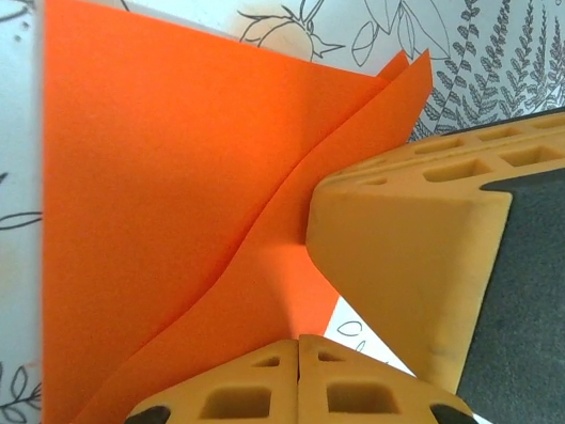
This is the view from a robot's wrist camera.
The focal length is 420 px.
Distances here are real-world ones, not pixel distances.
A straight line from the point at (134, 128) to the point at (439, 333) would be 0.056m long.
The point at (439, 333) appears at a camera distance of 0.064m.
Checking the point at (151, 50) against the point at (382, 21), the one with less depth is the point at (151, 50).
